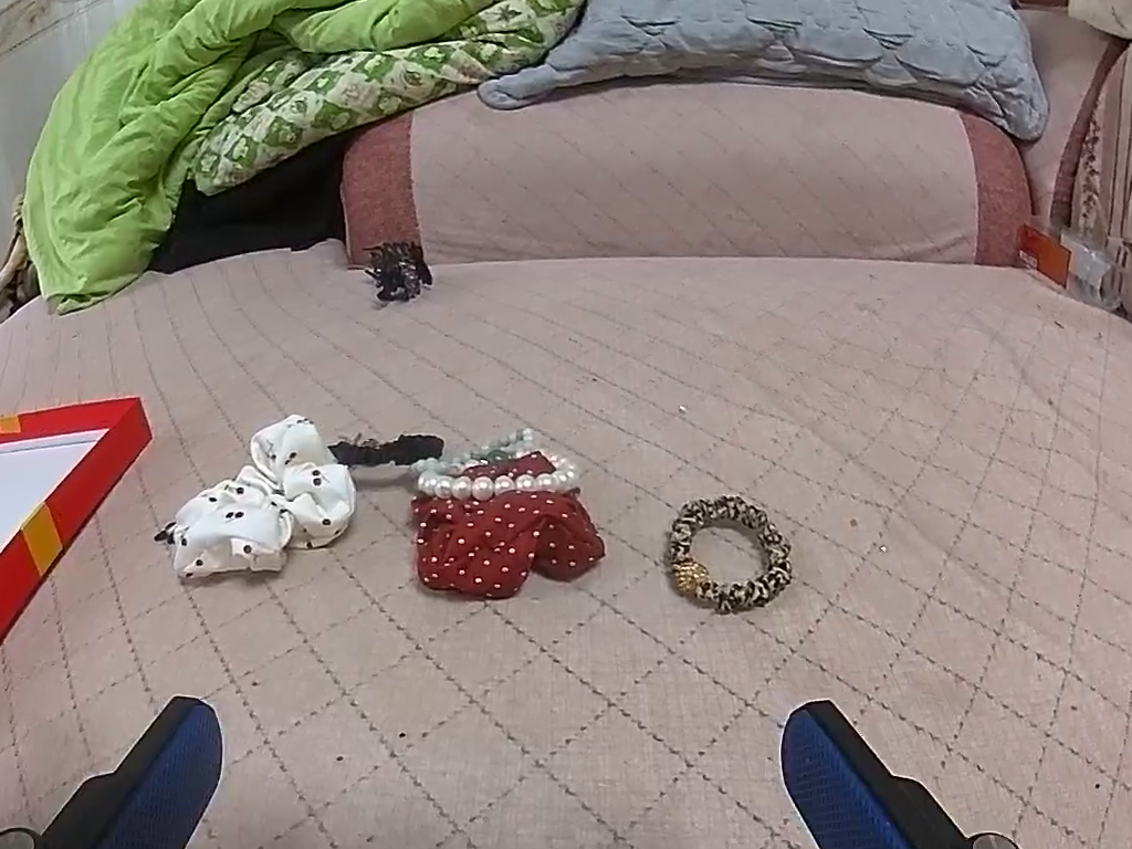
- Which of the green blanket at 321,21 and the cherry scrunchie at 480,549 is the camera farther from?
= green blanket
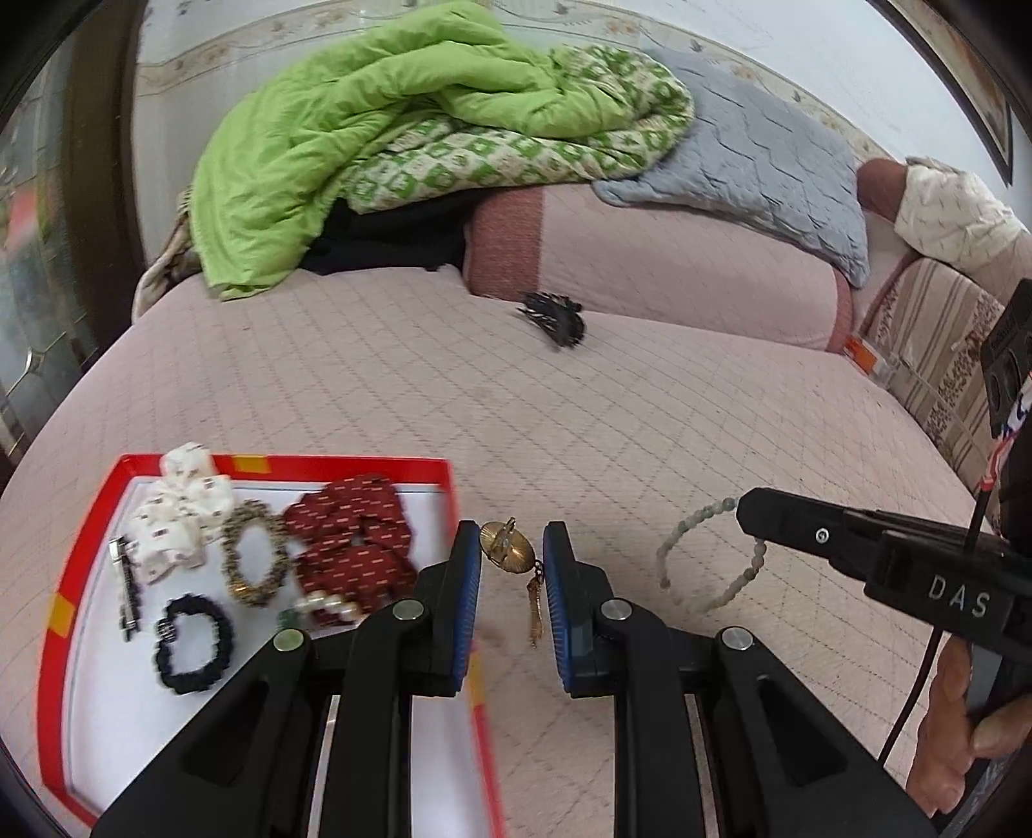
- Which of the red-rimmed tray and the black hair clip at 553,312 is the camera farther from?
= black hair clip
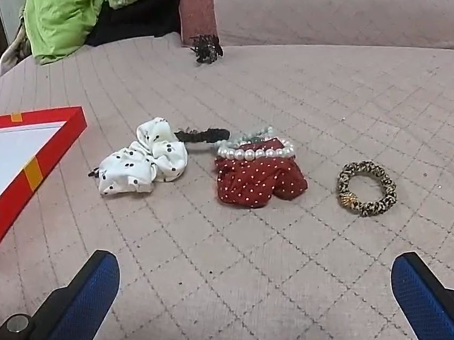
- Which of the red-rimmed white tray and the white scrunchie at 155,157 is the camera farther from?
= red-rimmed white tray
